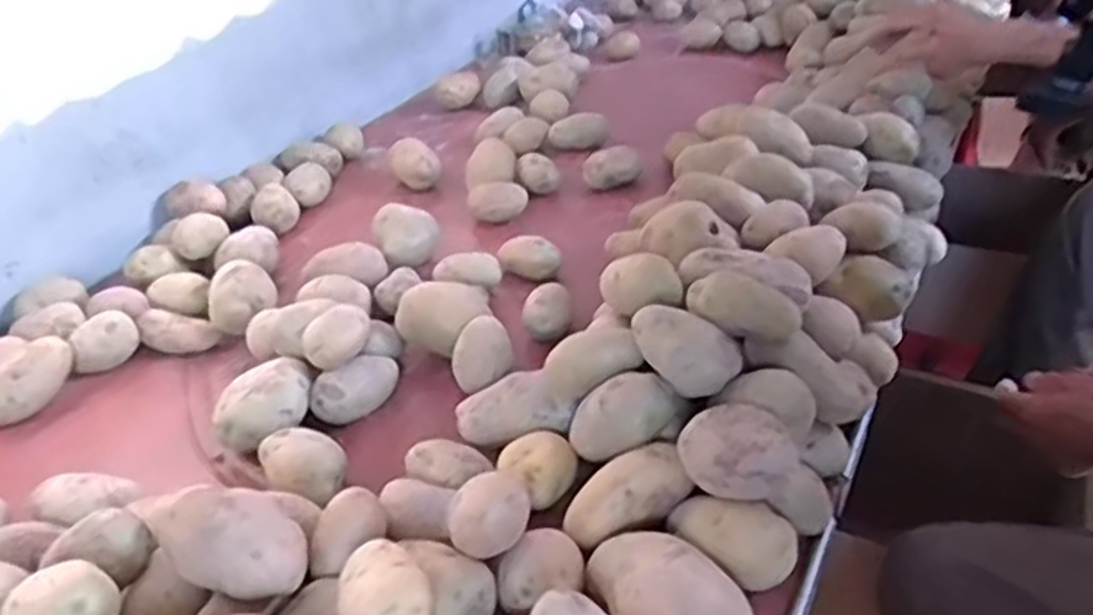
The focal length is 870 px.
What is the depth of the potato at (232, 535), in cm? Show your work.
Opposite edges: (157, 538), (307, 539)
True span ≈ 9.2 cm
Span in the image = sqrt((307 - 157)^2 + (539 - 538)^2) = 150 px
Distance = focal length * true span / span in the image = 870 * 9.2 / 150 = 53.4 cm
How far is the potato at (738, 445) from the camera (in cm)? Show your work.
Opposite edges: (677, 451), (799, 451)
True span ≈ 7.8 cm
Span in the image = 799 - 677 = 122 px
Distance = focal length * true span / span in the image = 870 * 7.8 / 122 = 55.6 cm
